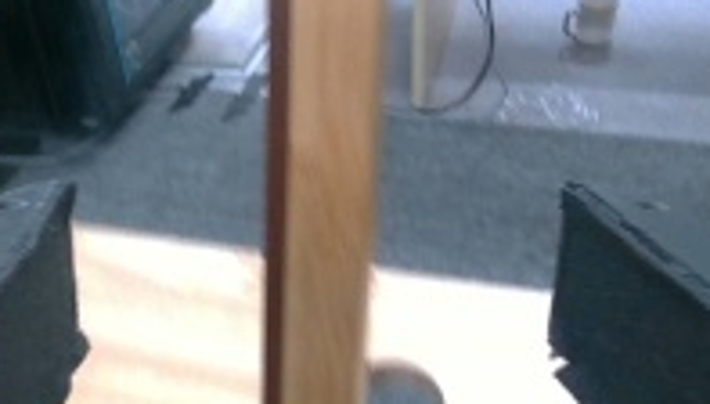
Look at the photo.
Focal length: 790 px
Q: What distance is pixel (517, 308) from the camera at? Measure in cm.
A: 42.1 cm
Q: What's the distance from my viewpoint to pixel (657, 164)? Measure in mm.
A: 1592 mm
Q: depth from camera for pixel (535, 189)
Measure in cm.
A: 155.1 cm
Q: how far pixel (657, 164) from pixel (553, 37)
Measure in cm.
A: 51.9 cm
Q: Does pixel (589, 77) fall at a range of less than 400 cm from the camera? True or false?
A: true
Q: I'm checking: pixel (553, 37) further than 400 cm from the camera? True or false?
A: false
